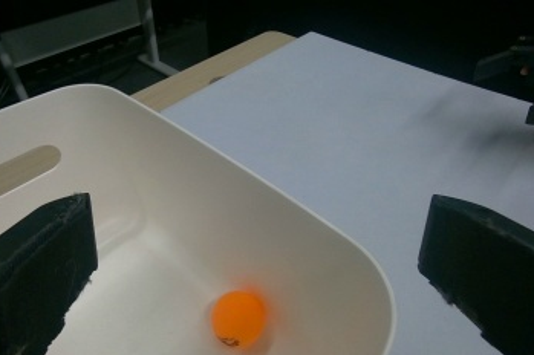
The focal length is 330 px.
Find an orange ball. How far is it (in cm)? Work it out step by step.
Position in the image: (237, 319)
Endpoints: (211, 319), (267, 319)
Apparent size = 267 − 211 = 56 px
Physical size ≈ 4.1 cm
Distance from the camera = focal length × physical size ÷ apparent size = 330 × 4.1 ÷ 56 = 24.2 cm
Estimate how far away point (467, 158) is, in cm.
42.8
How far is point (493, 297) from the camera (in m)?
0.07
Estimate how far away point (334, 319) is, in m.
0.18
